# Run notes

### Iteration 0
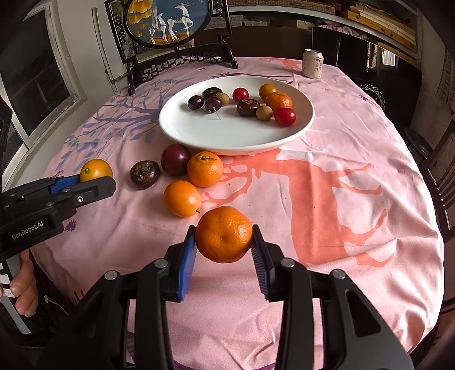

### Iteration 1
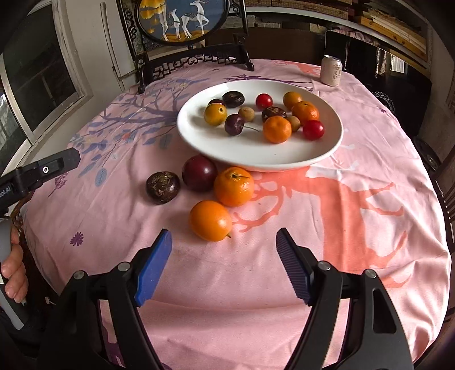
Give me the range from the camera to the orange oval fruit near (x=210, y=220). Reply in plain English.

I'd estimate 14.8 centimetres.

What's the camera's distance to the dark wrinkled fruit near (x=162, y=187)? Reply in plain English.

The depth is 18.4 centimetres.

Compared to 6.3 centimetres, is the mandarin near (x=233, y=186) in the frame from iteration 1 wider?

No.

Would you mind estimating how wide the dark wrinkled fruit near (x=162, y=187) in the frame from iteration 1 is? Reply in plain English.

Close to 4.1 centimetres.

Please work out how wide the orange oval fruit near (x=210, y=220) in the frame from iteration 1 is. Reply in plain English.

roughly 3.8 centimetres

